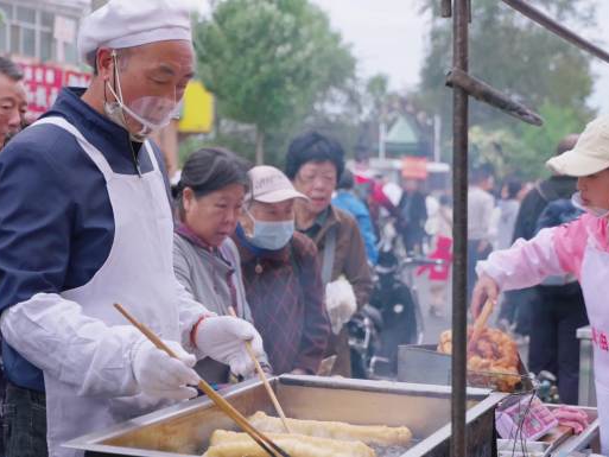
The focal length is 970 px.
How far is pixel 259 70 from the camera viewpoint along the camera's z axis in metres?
34.3

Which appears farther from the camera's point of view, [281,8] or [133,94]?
[281,8]

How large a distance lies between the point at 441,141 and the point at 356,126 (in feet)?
30.2

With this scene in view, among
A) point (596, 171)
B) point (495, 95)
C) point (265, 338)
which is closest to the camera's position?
point (495, 95)

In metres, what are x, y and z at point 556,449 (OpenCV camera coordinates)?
(0.80, 0.70, 3.11)

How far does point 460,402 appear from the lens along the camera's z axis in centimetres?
156

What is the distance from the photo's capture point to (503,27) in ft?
166

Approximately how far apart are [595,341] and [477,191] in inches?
436

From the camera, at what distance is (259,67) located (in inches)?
1351

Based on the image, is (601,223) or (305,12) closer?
(601,223)

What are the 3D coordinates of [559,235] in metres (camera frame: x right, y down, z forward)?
(1.02, 0.03, 3.88)

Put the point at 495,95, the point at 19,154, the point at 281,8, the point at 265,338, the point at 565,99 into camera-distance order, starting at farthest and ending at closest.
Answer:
the point at 565,99 > the point at 281,8 > the point at 265,338 > the point at 19,154 > the point at 495,95

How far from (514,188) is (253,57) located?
20.7m

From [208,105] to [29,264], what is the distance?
33041 mm

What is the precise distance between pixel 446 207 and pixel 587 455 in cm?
1732

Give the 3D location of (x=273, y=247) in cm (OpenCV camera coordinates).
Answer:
(-14, 9, 443)

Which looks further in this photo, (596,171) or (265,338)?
(265,338)

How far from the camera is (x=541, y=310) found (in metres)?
6.49

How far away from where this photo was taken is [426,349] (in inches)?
133

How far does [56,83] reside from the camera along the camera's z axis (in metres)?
19.3

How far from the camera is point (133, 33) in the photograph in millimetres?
2393

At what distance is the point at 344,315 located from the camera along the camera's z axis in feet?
18.2

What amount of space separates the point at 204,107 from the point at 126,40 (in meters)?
32.5
